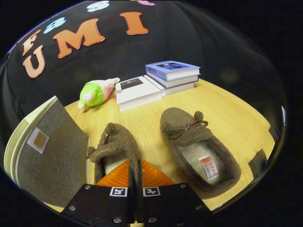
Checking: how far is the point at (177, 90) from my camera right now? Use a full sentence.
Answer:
Relative to the camera, the point at (177, 90) sits at a depth of 38.9 cm.
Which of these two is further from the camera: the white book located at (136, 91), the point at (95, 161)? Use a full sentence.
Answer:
Measured from the camera, the farther of the white book located at (136, 91) and the point at (95, 161) is the white book located at (136, 91).
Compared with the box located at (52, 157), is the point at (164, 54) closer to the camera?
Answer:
No
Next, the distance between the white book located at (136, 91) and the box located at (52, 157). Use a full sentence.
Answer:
Between the white book located at (136, 91) and the box located at (52, 157), the distance is 35.8 cm.
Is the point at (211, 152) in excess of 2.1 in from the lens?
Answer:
Yes
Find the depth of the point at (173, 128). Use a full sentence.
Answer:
Looking through the camera, the point at (173, 128) is about 15.7 cm away.
